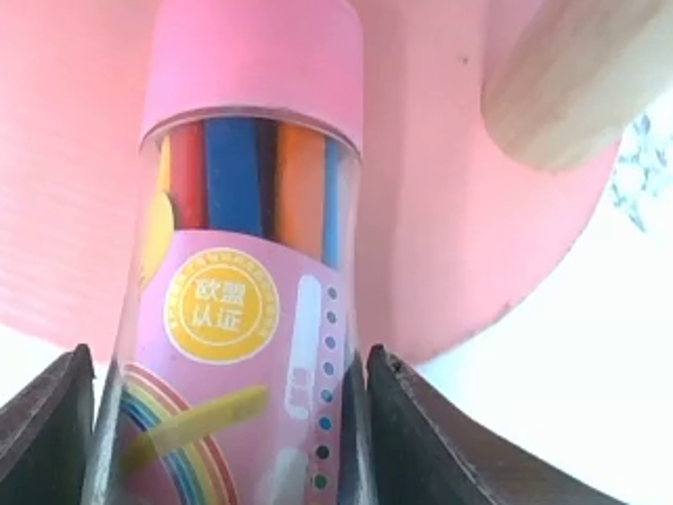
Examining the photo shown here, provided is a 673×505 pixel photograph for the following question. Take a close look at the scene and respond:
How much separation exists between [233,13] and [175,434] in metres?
0.08

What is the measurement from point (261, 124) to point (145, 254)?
30 millimetres

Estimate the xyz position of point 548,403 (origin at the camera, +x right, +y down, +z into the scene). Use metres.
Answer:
(0.051, 0.037, 0.206)

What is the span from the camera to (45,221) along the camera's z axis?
6.67 inches

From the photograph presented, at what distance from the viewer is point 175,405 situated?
12.1 cm

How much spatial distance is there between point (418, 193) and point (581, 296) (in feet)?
0.19

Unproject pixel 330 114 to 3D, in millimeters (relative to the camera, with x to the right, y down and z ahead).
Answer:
(-1, -25, 149)

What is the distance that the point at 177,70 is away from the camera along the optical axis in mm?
150

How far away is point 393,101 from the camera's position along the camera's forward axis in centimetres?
19.0

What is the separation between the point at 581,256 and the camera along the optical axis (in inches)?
8.63

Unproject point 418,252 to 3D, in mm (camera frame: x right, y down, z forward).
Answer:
(17, 0, 181)

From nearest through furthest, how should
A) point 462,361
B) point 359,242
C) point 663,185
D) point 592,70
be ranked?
point 592,70, point 359,242, point 462,361, point 663,185

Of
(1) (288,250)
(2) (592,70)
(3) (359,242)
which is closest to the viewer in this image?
(1) (288,250)

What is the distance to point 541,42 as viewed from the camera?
0.16 meters

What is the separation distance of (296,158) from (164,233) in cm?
2.6

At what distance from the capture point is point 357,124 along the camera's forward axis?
158 millimetres

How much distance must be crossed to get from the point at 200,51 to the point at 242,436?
0.235 ft

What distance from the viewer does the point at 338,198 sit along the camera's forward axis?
0.479ft

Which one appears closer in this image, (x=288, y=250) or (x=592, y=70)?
(x=288, y=250)

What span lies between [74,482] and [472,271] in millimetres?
97

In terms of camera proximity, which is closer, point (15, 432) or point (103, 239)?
point (15, 432)

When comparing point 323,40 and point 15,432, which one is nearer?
point 15,432

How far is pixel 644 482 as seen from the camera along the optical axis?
205mm
